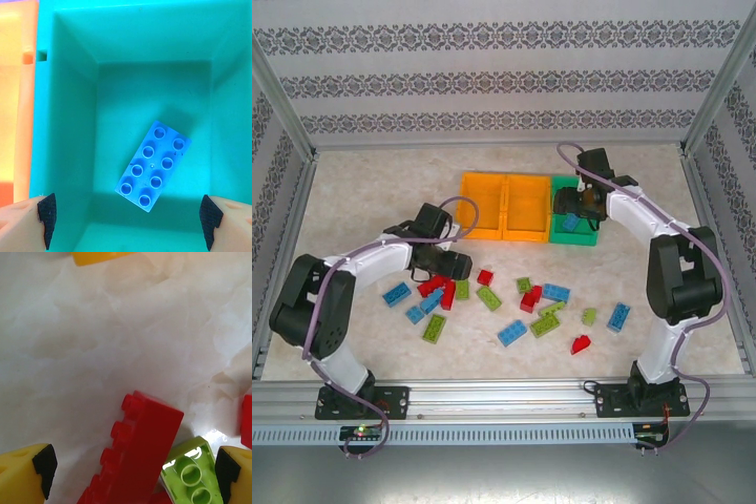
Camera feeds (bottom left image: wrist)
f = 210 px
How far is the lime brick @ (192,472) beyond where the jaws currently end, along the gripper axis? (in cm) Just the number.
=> 1.5
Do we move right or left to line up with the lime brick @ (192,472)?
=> right
